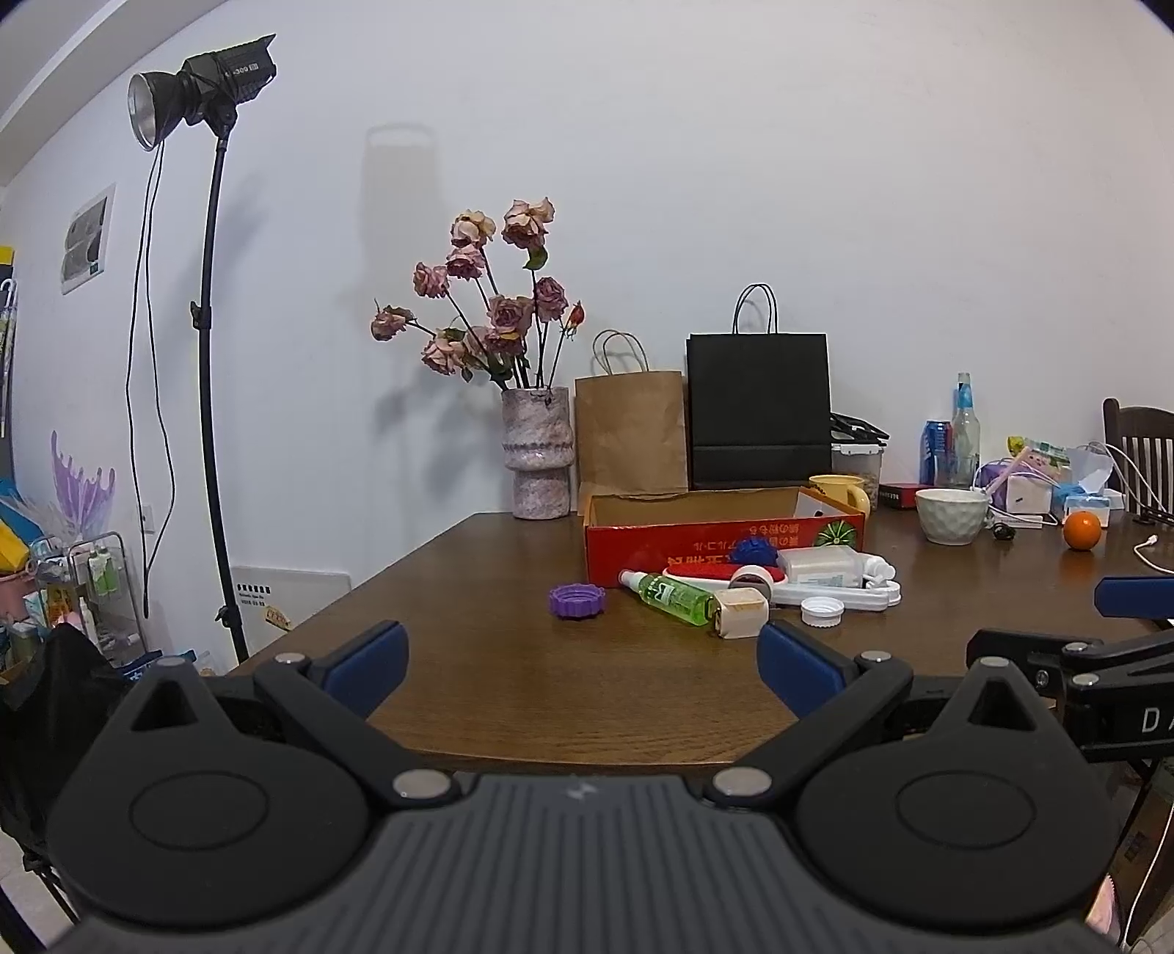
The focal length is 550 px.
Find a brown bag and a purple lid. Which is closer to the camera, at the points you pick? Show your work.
Brown bag: pixel (629, 419), depth ≈ 100.5 cm
Purple lid: pixel (577, 601), depth ≈ 51.1 cm
Depths: 51.1 < 100.5
Answer: purple lid
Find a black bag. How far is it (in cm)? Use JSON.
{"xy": [760, 392], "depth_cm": 91.8}
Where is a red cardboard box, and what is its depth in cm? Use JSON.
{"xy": [650, 534], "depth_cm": 59.0}
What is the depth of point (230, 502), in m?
1.24
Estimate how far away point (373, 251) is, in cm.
108.8
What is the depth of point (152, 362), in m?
1.23
